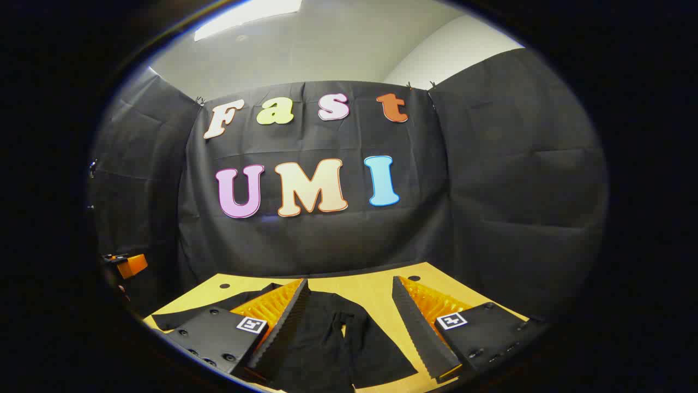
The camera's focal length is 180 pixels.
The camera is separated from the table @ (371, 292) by 23.0in.
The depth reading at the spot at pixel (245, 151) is 32.9in.
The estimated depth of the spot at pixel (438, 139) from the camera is 37.7in.
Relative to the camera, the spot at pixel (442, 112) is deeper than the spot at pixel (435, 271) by 7.9in.
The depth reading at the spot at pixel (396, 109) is 36.6in.
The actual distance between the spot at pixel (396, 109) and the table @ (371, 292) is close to 44.8in.
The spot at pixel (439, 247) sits 38.0in from the camera.
